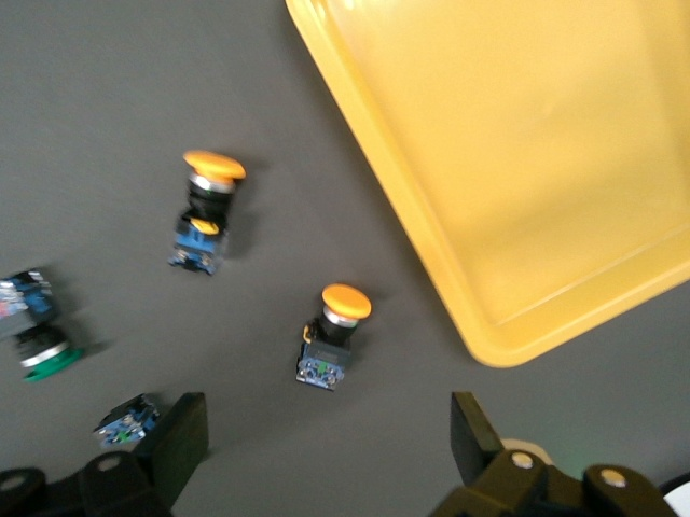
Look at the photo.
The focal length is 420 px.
Give me the signed offset of the orange-yellow-capped button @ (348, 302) from the camera along each of the axes x right, y down, z forward, in cm.
[0.1, 3.2, 31.5]
